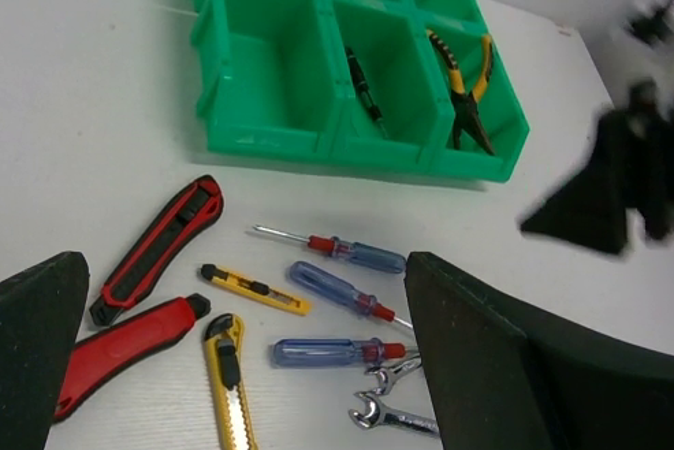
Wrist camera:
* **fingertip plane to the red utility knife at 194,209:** 0.194 m.
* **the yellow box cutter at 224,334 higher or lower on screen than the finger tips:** Lower.
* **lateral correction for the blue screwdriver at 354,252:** Right 0.088 m.
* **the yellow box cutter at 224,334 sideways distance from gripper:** Left 0.026 m.
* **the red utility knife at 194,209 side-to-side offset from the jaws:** Left 0.053 m.
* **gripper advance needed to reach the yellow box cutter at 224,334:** 0.102 m.
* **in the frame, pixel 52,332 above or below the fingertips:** Below.
